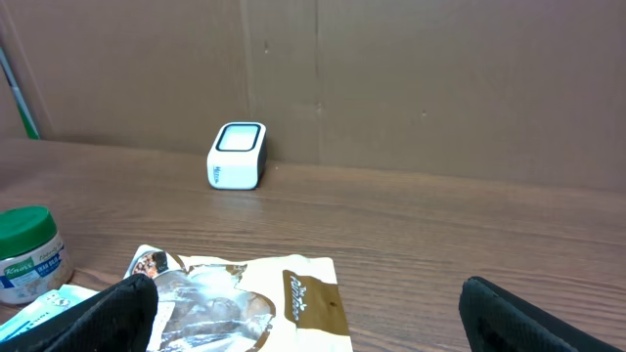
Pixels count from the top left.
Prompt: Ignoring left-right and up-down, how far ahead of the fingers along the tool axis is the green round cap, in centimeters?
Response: ~20 centimeters

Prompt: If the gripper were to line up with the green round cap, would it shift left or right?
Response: left

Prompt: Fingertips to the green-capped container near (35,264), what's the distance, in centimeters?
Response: ~37 centimeters

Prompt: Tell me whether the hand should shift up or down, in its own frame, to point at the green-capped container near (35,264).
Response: down

